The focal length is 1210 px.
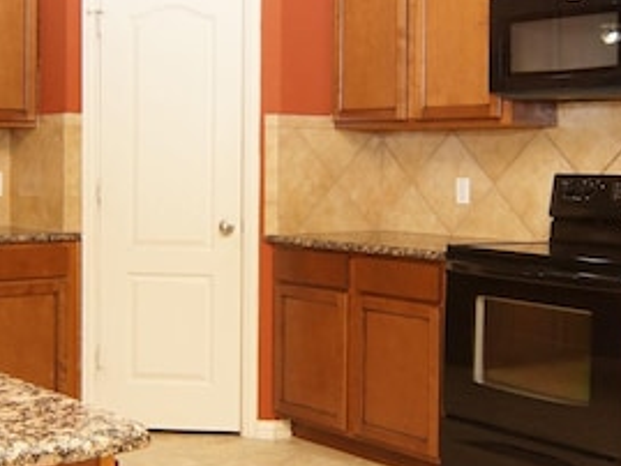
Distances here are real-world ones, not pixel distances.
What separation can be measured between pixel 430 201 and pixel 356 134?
0.46 m

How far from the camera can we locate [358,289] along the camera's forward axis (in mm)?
4635

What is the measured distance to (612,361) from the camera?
3.61m

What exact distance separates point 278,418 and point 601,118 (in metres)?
1.82

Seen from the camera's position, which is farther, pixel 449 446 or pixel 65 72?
pixel 65 72

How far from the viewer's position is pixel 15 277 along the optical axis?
195 inches

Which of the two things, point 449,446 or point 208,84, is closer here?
point 449,446

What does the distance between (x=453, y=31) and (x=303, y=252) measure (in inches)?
41.6

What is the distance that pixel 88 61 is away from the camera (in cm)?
508

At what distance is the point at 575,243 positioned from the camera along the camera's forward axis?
439 centimetres

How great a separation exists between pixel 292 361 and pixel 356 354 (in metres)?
0.41

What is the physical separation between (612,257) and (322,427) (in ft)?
5.29

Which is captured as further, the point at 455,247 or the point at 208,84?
the point at 208,84

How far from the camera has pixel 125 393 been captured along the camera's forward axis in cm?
512

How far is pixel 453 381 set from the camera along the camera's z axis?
416 centimetres

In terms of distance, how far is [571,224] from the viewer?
4450 mm

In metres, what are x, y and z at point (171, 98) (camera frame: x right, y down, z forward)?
(-0.58, -0.56, 5.10)

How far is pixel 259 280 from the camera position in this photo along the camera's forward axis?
5.08 meters

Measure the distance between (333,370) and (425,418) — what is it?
54 cm

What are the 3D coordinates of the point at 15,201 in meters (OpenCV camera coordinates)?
(-1.34, -0.14, 5.49)

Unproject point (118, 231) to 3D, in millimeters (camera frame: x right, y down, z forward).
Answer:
(-809, -3, 5108)
